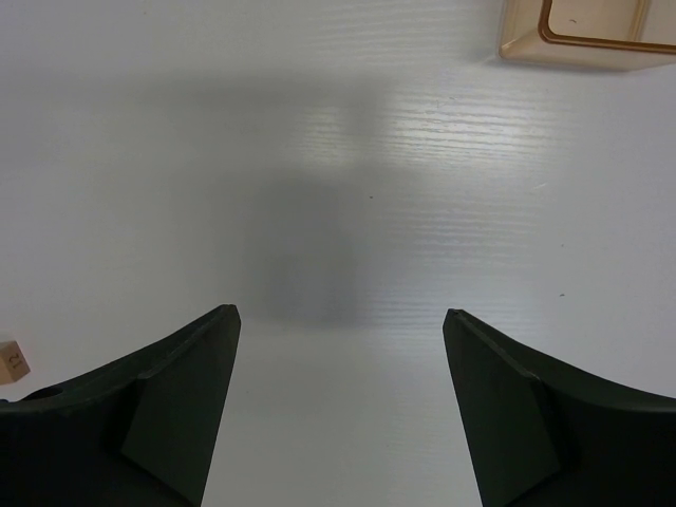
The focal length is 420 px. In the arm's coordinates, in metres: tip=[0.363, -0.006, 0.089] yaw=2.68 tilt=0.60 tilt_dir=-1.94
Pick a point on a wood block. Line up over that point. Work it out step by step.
Wood block: pixel (13, 361)
Spot straight below the gripper: (350, 250)
Gap right in the picture ≈ -0.226 m
Gap up in the picture ≈ -0.079 m
Picture right, in the arm's axes = (cos(yaw), sin(yaw)) = (cos(2.68), sin(2.68)) = (-0.895, 0.445)
Picture up, in the arm's axes = (-sin(yaw), cos(yaw)) = (-0.445, -0.895)
Move = gap right × picture right + gap up × picture up = -0.226 × (-0.895, 0.445) + (-0.079) × (-0.445, -0.895) = (0.237, -0.030) m
New position = tip + move = (0.363, -0.006) + (0.237, -0.030) = (0.600, -0.036) m
Distance to move = √(0.237² + (-0.030)²) = 0.239 m
Already lined up (within 0.02 m)? 0.239 ≥ 0.02, so no
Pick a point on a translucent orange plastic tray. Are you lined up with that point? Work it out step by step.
Translucent orange plastic tray: pixel (557, 41)
Spot straight below the gripper: (350, 250)
Gap right in the picture ≈ 0.082 m
Gap up in the picture ≈ 0.099 m
Picture right, in the arm's axes = (cos(yaw), sin(yaw)) = (cos(2.68), sin(2.68)) = (-0.895, 0.445)
Picture up, in the arm's axes = (-sin(yaw), cos(yaw)) = (-0.445, -0.895)
Move = gap right × picture right + gap up × picture up = 0.082 × (-0.895, 0.445) + 0.099 × (-0.445, -0.895) = (-0.117, -0.052) m
New position = tip + move = (0.363, -0.006) + (-0.117, -0.052) = (0.246, -0.058) m
Distance to move = √((-0.117)² + (-0.052)²) = 0.128 m
Lined up (within 0.02 m)? 0.128 ≥ 0.02, so no
